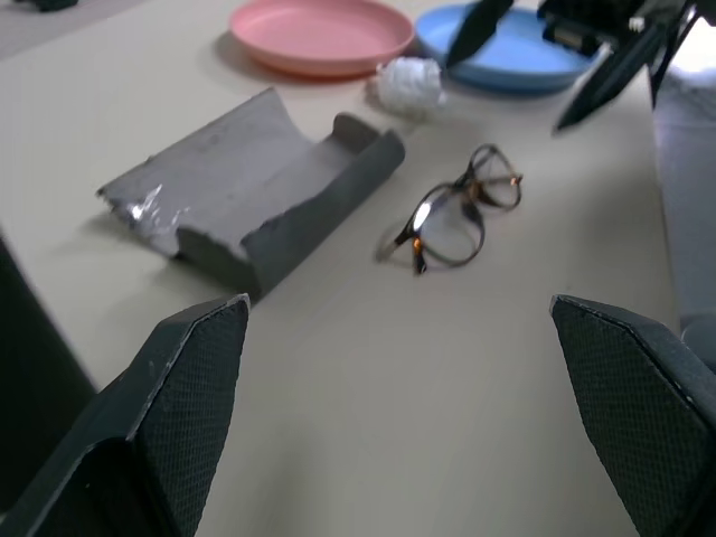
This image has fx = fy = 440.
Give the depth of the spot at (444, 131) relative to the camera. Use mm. around 354 mm
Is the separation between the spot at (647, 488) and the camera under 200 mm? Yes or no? yes
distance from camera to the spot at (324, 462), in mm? around 171 mm
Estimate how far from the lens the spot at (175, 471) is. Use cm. around 6.4 cm
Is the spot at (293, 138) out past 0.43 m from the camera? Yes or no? no
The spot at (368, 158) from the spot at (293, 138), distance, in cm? around 9.1 cm
